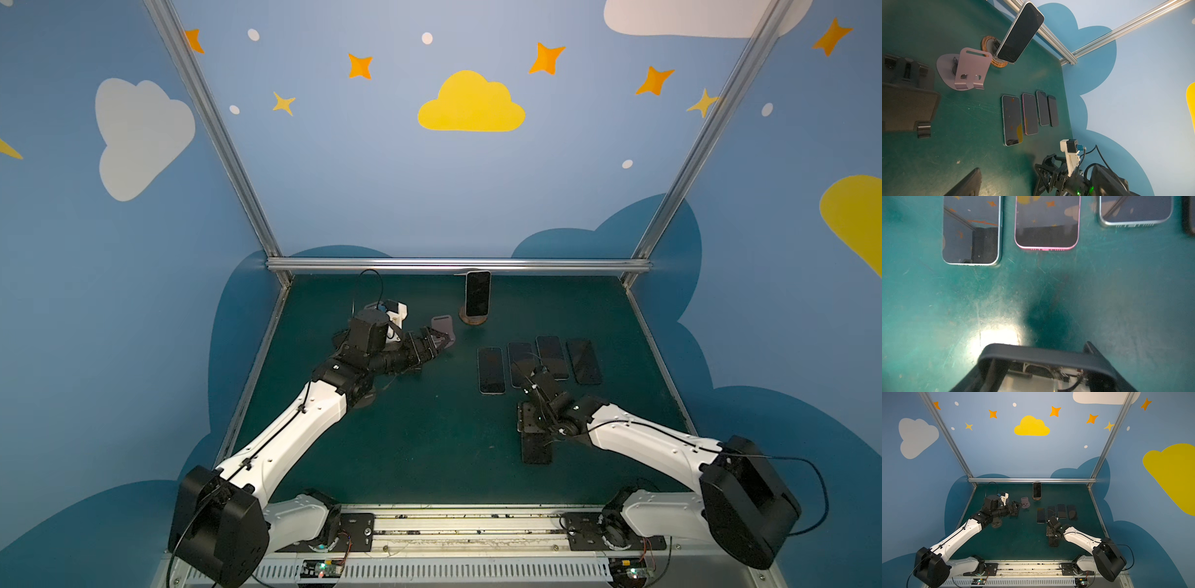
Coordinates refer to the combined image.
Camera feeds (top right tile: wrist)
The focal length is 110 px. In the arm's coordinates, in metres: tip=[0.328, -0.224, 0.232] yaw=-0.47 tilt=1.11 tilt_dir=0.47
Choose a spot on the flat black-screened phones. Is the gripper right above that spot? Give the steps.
Flat black-screened phones: at (1011, 119)
Going straight down, the gripper lands at: (953, 160)
Gap right in the image ≈ 0.133 m
Gap up in the image ≈ 0.105 m
Image right, in the arm's axes = (cos(yaw), sin(yaw)) = (cos(-0.47), sin(-0.47)) = (0.892, -0.453)
Image up, in the arm's axes = (-sin(yaw), cos(yaw)) = (0.453, 0.892)
Move = gap right × image right + gap up × image up = 0.133 × (0.892, -0.453) + 0.105 × (0.453, 0.892) = (0.166, 0.033) m
New position = tip + move = (0.328, -0.224) + (0.166, 0.033) = (0.494, -0.191) m
Distance to move = √(0.166² + 0.033²) = 0.169 m
Lined up (within 0.02 m)? 0.169 ≥ 0.02, so no
